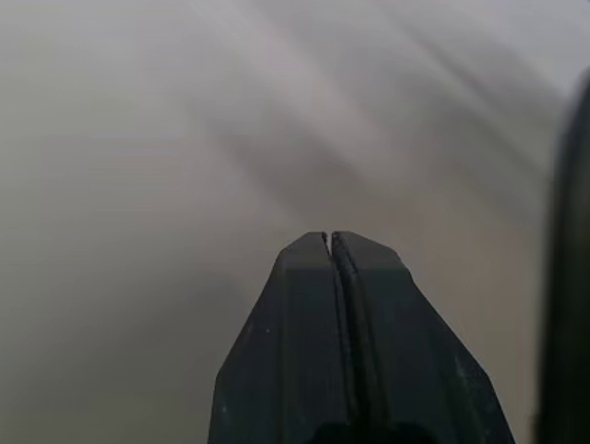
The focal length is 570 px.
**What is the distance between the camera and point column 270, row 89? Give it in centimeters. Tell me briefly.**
Around 17.4 centimeters.

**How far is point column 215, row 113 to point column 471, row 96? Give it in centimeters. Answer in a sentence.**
I get 13.7 centimeters.

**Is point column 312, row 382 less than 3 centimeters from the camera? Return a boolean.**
false

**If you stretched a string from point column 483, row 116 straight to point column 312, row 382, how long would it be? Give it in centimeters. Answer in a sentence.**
I get 20.1 centimeters.

